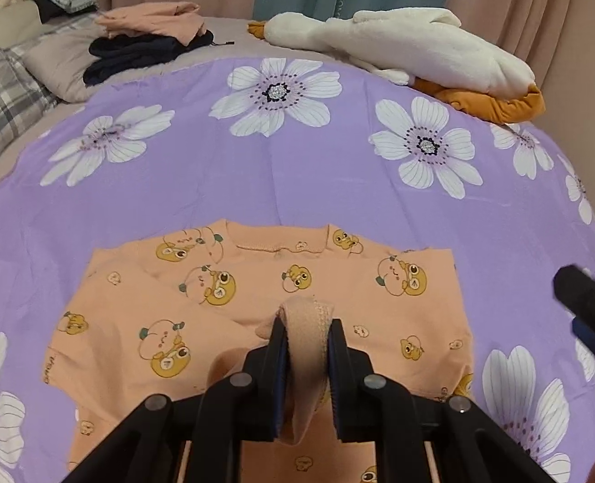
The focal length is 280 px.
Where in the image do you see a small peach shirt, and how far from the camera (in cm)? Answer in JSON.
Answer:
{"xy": [265, 288], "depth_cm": 22.5}

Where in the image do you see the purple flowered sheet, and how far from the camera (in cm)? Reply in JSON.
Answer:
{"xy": [287, 165], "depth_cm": 36.0}

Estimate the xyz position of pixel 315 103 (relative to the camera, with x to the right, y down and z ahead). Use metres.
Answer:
(0.029, -0.244, 0.450)

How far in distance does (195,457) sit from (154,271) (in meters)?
0.22

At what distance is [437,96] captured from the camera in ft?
1.73

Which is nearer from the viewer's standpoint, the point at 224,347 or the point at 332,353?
the point at 332,353

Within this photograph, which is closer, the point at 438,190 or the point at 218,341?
the point at 218,341

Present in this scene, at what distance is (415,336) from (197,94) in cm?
53.6

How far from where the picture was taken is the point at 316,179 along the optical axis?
347mm

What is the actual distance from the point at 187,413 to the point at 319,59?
74.0cm

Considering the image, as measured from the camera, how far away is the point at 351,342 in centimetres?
20.1

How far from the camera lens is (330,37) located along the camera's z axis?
1.879 feet

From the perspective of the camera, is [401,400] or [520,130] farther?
[520,130]

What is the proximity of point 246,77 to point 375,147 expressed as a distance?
0.29 meters

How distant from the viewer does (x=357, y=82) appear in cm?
46.3

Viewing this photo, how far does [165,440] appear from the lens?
5.0 centimetres

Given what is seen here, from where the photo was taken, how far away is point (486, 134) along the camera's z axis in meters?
0.47

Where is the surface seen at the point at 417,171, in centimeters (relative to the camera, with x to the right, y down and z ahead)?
(18.4, -11.2, 39.8)

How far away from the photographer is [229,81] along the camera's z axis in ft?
1.54
